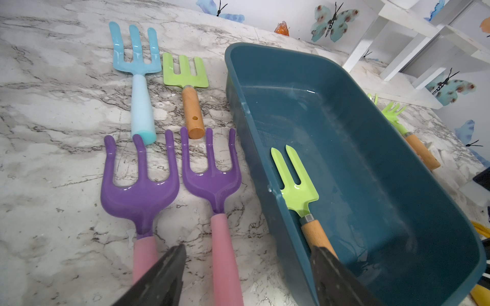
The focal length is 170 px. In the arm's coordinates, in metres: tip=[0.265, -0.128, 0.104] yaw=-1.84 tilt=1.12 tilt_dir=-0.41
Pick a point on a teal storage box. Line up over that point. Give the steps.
Teal storage box: at (358, 158)
Where the gripper would land: (223, 266)
Gap right in the image ≈ 0.229 m
Gap up in the image ≈ 0.161 m
Image right, in the arm's axes = (cos(yaw), sin(yaw)) = (cos(-1.84), sin(-1.84)) = (-0.266, -0.964)
Image up, in the arm's axes = (-sin(yaw), cos(yaw)) = (0.964, -0.266)
Move = gap right * image right + gap up * image up = 0.229 * (-0.266, -0.964) + 0.161 * (0.964, -0.266) = (0.094, -0.264) m
Target = tip + move = (0.265, -0.128) + (0.094, -0.264) = (0.359, -0.392) m
Length of the move = sqrt(0.094^2 + (-0.264)^2) = 0.280 m
Lined up before the move (within 0.02 m)? 0.280 >= 0.02, so no
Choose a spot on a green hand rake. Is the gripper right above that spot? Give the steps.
Green hand rake: at (292, 185)
Where the gripper would land: (223, 266)
Gap right in the image ≈ 0.087 m
Gap up in the image ≈ 0.091 m
Image right, in the arm's axes = (cos(yaw), sin(yaw)) = (cos(-1.84), sin(-1.84)) = (-0.266, -0.964)
Image up, in the arm's axes = (-sin(yaw), cos(yaw)) = (0.964, -0.266)
Move = gap right * image right + gap up * image up = 0.087 * (-0.266, -0.964) + 0.091 * (0.964, -0.266) = (0.065, -0.108) m
Target = tip + move = (0.265, -0.128) + (0.065, -0.108) = (0.330, -0.236) m
Length of the move = sqrt(0.065^2 + (-0.108)^2) = 0.126 m
Lined up (within 0.02 m)? 0.126 >= 0.02, so no
